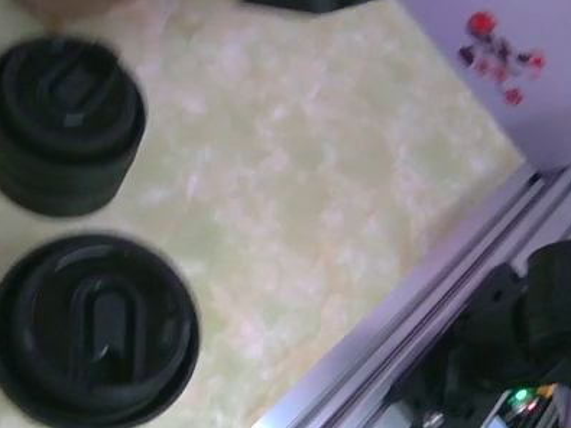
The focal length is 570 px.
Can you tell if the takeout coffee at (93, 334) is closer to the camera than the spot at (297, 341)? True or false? true
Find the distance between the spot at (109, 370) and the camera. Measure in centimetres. 22 cm
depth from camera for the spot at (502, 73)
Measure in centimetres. 69 cm
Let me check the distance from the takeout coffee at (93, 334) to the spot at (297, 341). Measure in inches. 8 in
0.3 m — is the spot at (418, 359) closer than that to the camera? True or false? false
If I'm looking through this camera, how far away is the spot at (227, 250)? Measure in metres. 0.41 m
